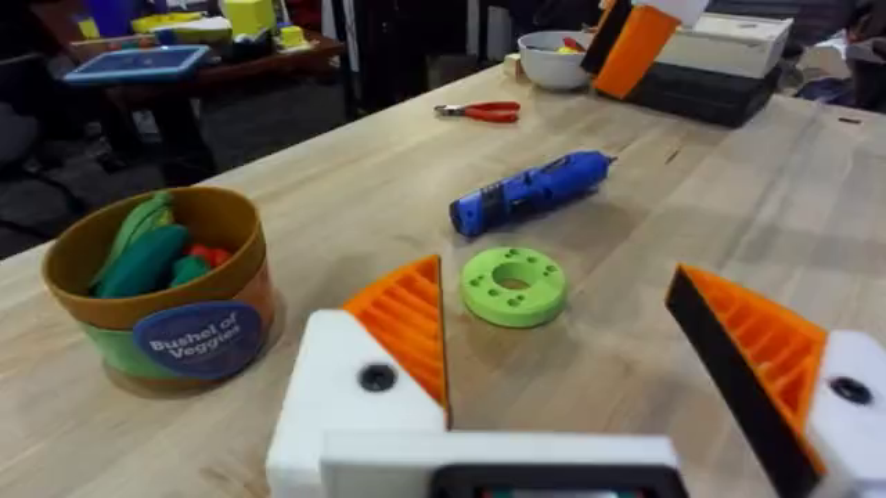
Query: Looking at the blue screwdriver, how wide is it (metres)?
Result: 0.047 m.
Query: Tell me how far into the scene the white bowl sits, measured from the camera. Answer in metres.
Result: 0.807 m.
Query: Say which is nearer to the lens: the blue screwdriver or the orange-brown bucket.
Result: The orange-brown bucket.
